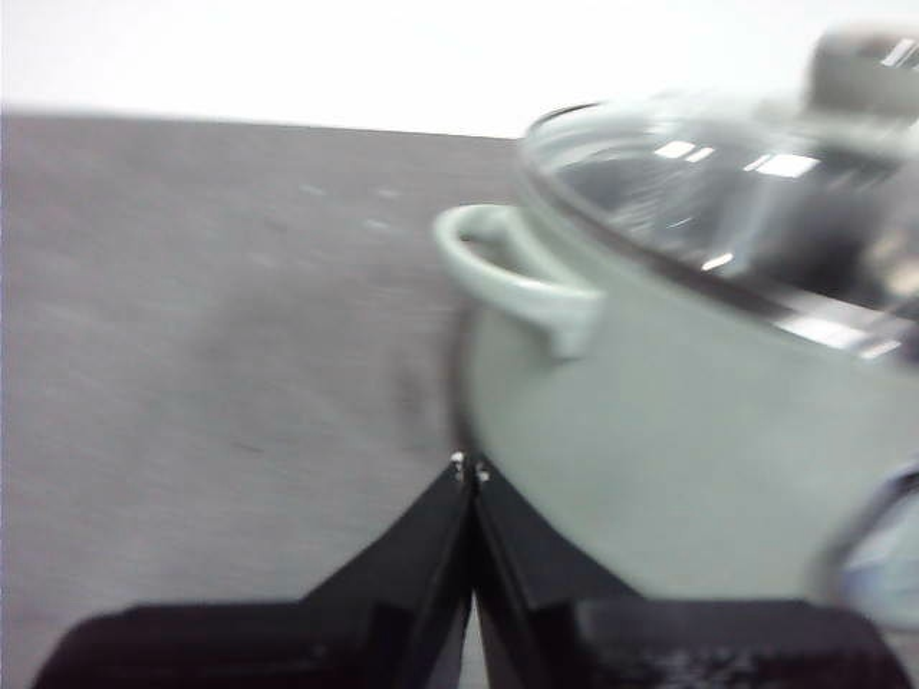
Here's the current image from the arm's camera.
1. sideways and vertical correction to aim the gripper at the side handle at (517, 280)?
Right by 1.5 centimetres, then up by 1.9 centimetres
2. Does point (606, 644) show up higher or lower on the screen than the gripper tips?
Lower
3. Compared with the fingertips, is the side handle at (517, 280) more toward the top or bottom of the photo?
Top
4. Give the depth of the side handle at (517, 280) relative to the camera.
20.5 centimetres
